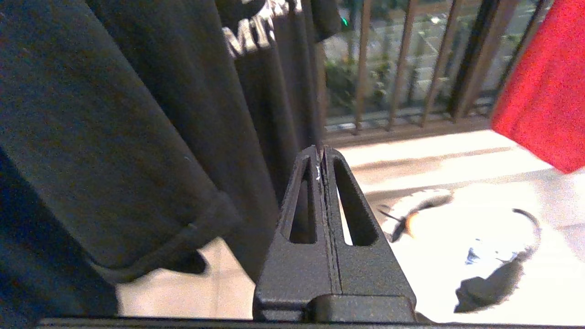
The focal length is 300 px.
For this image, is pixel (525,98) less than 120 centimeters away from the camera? yes
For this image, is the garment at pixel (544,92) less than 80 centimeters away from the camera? yes
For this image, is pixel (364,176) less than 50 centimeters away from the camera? no
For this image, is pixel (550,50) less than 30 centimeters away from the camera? no
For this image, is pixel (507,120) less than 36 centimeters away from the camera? no
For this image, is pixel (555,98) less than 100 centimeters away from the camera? yes
